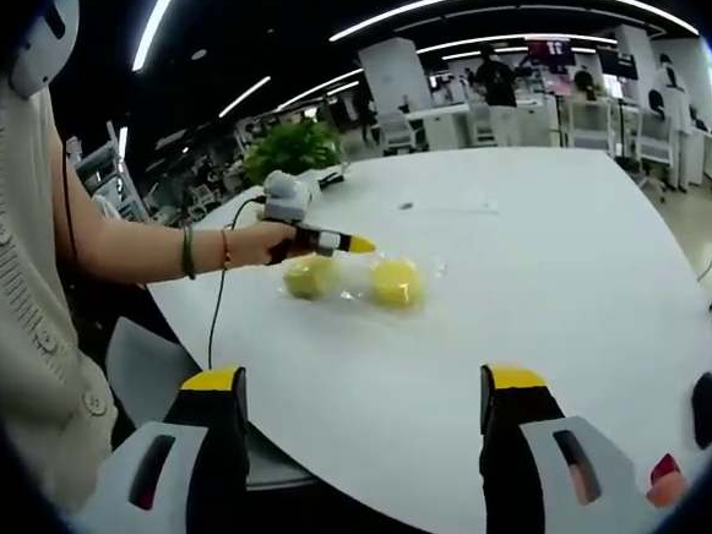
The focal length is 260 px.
<question>Where along the depth axis is the white table at x=556, y=273, counting from the camera? In centimeters, please. Format: JSON</question>
<answer>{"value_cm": 31.2}</answer>
<question>From the camera, how far is pixel x=393, y=90? In centimeters, please. Format: JSON</question>
<answer>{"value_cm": 464.4}</answer>
<question>i need the depth for pixel x=392, y=241
In centimeters, please. Format: JSON</question>
<answer>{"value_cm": 54.7}</answer>
<question>How far back from the lens is the potted plant at x=293, y=151? In centimeters, please. Format: JSON</question>
<answer>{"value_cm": 82.1}</answer>
<question>What depth does the camera see pixel x=522, y=211 at? In centimeters, please. Format: JSON</question>
<answer>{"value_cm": 47.1}</answer>
